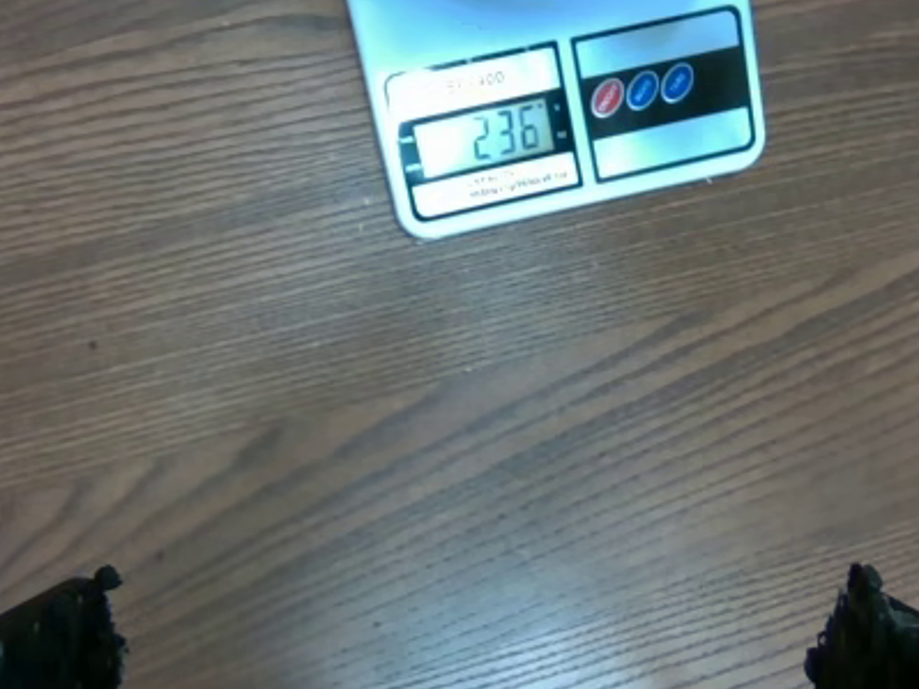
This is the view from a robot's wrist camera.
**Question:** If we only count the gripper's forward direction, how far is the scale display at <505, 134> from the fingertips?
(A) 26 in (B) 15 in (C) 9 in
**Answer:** (C) 9 in

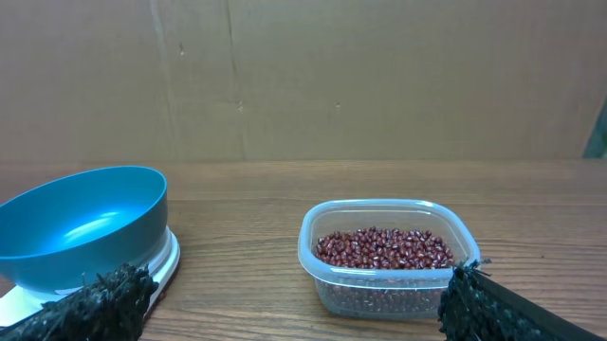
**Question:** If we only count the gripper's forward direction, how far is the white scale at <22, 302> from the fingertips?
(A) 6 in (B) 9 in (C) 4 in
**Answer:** (A) 6 in

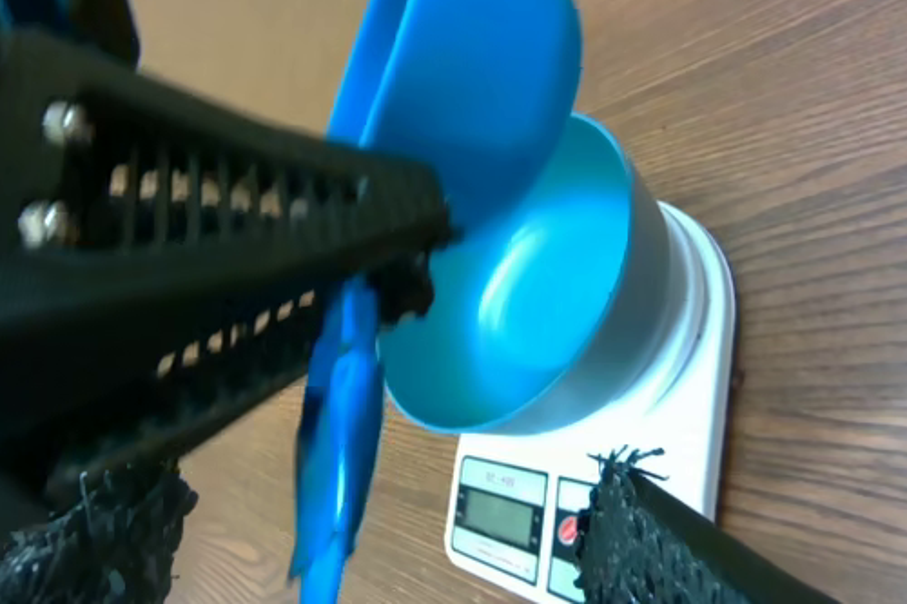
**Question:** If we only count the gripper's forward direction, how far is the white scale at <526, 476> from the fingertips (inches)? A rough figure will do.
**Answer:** 7 in.

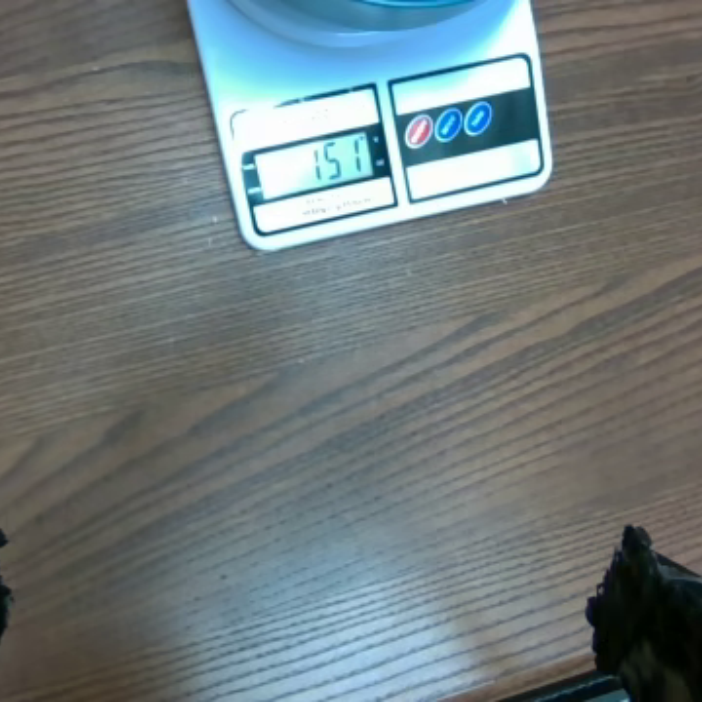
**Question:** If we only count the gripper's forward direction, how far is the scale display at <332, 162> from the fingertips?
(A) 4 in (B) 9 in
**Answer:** (B) 9 in

